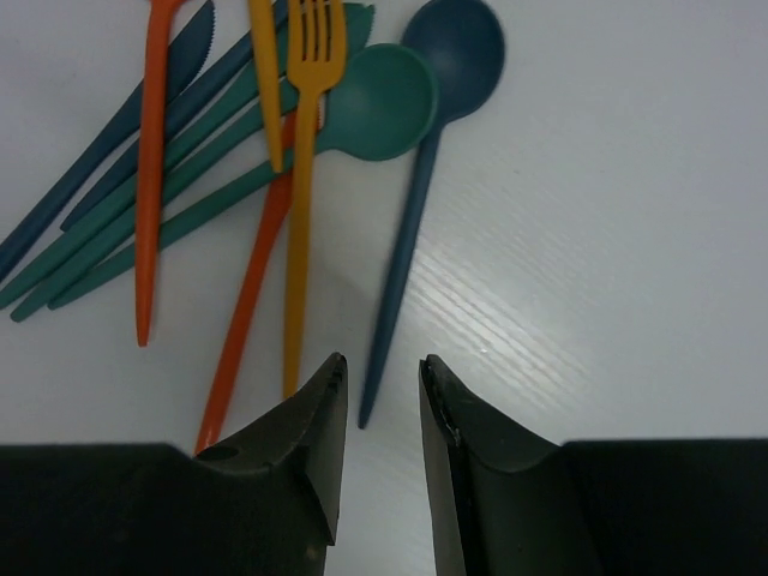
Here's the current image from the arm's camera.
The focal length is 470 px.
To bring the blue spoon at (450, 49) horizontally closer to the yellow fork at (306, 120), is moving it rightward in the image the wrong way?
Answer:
yes
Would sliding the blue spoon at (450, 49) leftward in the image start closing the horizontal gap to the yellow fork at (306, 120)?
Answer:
yes
